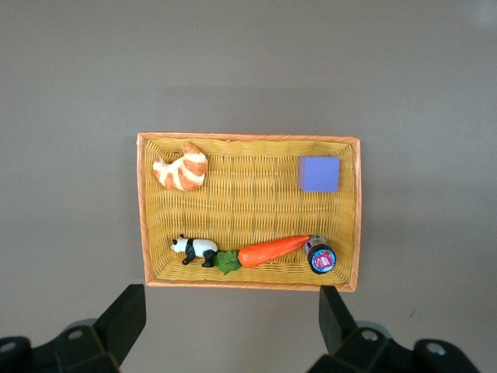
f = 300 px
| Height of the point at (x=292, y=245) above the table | 3 centimeters |
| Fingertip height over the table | 44 centimeters |
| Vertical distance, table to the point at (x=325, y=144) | 5 centimeters |
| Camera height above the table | 60 centimeters |
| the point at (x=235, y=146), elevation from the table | 3 centimeters |
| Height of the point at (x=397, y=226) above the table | 0 centimeters |
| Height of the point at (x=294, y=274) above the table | 4 centimeters |
